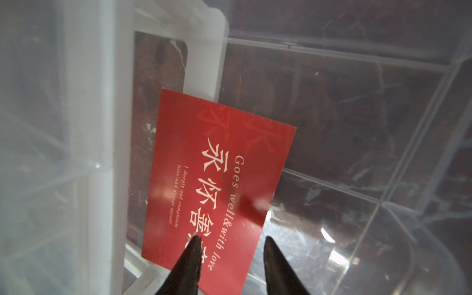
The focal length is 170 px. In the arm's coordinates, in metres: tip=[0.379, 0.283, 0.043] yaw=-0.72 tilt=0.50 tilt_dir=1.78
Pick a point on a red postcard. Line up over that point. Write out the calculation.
Red postcard: at (216, 184)
Spot straight below the gripper: (242, 224)
Error right in the image: about -0.019 m
Error up in the image: about 0.023 m
Image right, in the arm's axes = (cos(yaw), sin(yaw)) = (cos(-0.72), sin(-0.72)) = (0.752, -0.659)
Image up, in the arm's axes = (-sin(yaw), cos(yaw)) = (0.659, 0.752)
Move = error right * image right + error up * image up = -0.019 * (0.752, -0.659) + 0.023 * (0.659, 0.752) = (0.001, 0.030) m
New position = tip + move = (0.379, 0.283) + (0.001, 0.030) = (0.380, 0.313) m
Distance to move = sqrt(0.001^2 + 0.030^2) = 0.030 m
Already lined up (within 0.02 m)? 0.030 >= 0.02, so no
